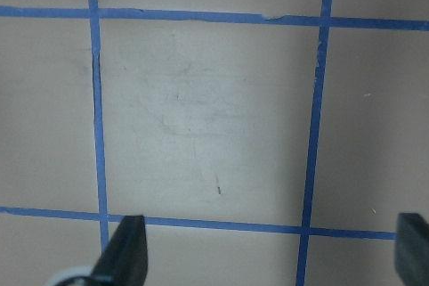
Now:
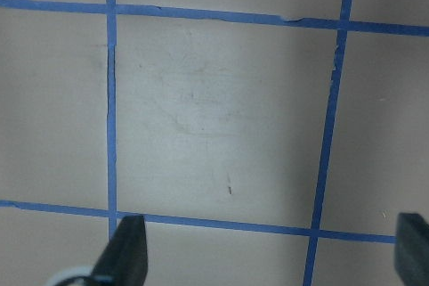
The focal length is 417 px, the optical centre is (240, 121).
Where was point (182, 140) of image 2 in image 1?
[169, 141]
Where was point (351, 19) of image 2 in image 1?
[332, 15]
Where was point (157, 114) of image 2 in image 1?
[143, 116]
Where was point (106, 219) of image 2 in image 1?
[97, 222]
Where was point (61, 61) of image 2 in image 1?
[47, 66]
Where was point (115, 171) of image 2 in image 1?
[104, 174]
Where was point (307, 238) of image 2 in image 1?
[298, 236]
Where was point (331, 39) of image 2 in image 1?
[313, 36]
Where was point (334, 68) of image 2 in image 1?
[317, 64]
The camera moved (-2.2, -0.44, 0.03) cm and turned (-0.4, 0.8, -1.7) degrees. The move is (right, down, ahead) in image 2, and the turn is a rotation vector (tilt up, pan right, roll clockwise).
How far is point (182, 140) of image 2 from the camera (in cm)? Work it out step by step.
Match in image 1: (169, 141)
Lens distortion: small
With the camera's turn undone = (169, 141) rotated by (0.4, -0.8, 1.7) degrees = (162, 136)
Parallax in x = 162 - 182 = -20 px
Pixels from centre = 162 - 240 = -78 px
Depth = (focal length · move right - pixels from centre · move ahead) / parallax = (417 · (-2.2) - (-78) · 0.03) / (-20) = (-917.4 - (-2.34)) / (-20) = -915.06 / (-20) = 45.8 cm
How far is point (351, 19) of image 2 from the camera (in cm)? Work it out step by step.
Match in image 1: (332, 15)
Lens distortion: small
With the camera's turn undone = (332, 15) rotated by (0.4, -0.8, 1.7) degrees = (329, 15)
Parallax in x = 329 - 351 = -22 px
Pixels from centre = 329 - 240 = 89 px
Depth = (focal length · move right - pixels from centre · move ahead) / parallax = (417 · (-2.2) - 89 · 0.03) / (-22) = (-917.4 - 2.67) / (-22) = -920.07 / (-22) = 41.8 cm
